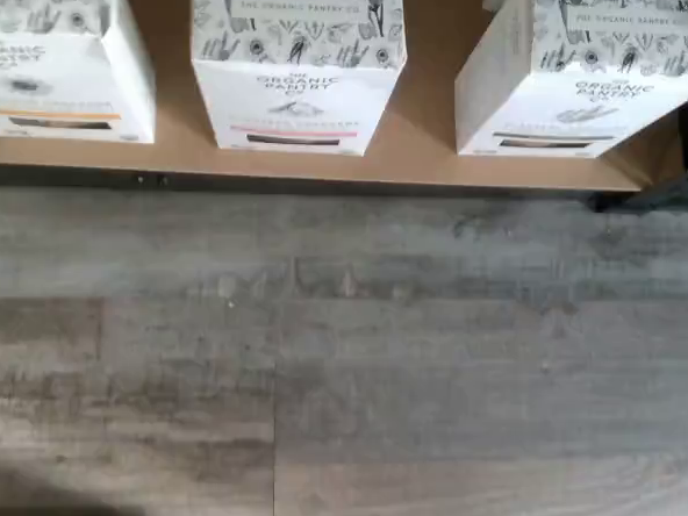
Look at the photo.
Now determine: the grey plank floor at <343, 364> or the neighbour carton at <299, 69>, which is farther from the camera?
The grey plank floor
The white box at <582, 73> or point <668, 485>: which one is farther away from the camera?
Point <668, 485>
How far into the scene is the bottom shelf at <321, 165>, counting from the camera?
About 23 in
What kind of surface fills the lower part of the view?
It is a floor of greyish wood-look planks.
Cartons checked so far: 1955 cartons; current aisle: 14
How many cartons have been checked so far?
So far, 1955 cartons have been checked.
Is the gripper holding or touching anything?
Nothing that can be seen.
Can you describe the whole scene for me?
The camera looks down at a brown shelf with a dark edge, where white printed boxes stand in a row with gaps between them. Below the shelf is a stretch of bare, wood-look flooring.
